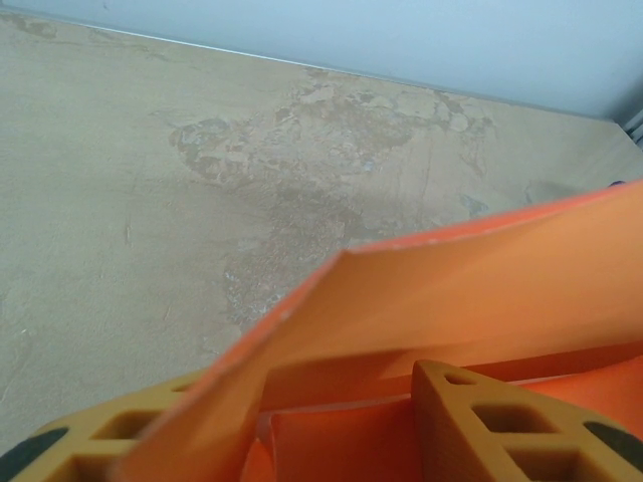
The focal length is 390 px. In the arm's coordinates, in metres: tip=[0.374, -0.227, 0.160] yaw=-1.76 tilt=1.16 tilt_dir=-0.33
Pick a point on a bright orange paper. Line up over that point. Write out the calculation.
Bright orange paper: at (487, 271)
Going straight down, the gripper lands at: (320, 381)
Error right in the picture ≈ 0.025 m
Error up in the picture ≈ 0.014 m
Picture right, in the arm's axes = (cos(yaw), sin(yaw)) = (cos(-1.76), sin(-1.76)) = (-0.188, -0.982)
Picture up, in the arm's axes = (-sin(yaw), cos(yaw)) = (0.982, -0.188)
Move = error right × picture right + error up × picture up = 0.025 × (-0.188, -0.982) + 0.014 × (0.982, -0.188) = (0.009, -0.027) m
Target = tip + move = (0.374, -0.227) + (0.009, -0.027) = (0.383, -0.254) m
Distance to move = √(0.009² + (-0.027)²) = 0.028 m
Already lined up (within 0.02 m)? 0.028 ≥ 0.02, so no
